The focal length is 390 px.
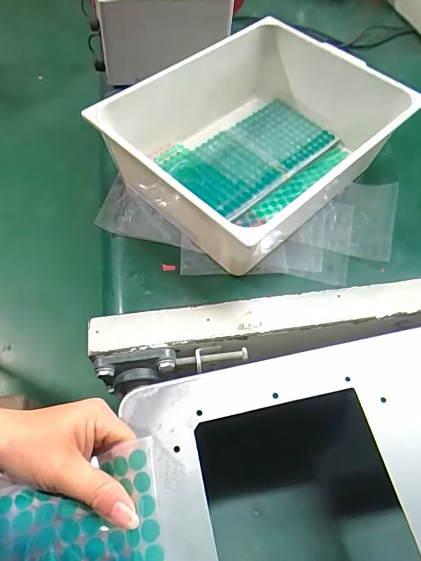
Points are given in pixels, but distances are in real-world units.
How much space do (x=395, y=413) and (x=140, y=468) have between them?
0.636ft

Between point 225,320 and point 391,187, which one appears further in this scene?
point 391,187

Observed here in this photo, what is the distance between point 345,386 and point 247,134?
1.491 feet

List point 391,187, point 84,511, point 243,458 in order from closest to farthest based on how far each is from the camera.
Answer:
point 84,511 → point 243,458 → point 391,187

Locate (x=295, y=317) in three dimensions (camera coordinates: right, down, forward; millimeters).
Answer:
(102, 44, 472)

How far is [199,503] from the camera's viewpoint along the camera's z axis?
0.894 feet

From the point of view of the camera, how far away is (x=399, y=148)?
24.28 inches

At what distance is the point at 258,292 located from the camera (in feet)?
1.606

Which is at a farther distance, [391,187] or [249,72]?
[249,72]

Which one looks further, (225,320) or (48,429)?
(225,320)

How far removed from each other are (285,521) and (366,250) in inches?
13.11

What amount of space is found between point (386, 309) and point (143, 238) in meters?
0.321

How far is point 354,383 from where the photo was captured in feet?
1.006

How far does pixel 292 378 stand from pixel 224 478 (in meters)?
0.148

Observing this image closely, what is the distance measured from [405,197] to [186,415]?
478 mm

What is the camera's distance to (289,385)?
1.000 ft

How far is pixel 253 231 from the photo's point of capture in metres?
0.391

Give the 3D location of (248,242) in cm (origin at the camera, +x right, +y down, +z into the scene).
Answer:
(3.8, -3.8, 38.6)

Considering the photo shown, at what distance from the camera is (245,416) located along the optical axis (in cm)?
29.5

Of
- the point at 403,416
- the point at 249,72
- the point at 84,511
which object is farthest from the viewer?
the point at 249,72

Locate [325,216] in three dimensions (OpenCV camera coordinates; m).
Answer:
(0.161, -0.090, 0.549)

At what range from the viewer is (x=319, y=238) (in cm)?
52.7

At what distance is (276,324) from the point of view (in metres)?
0.466
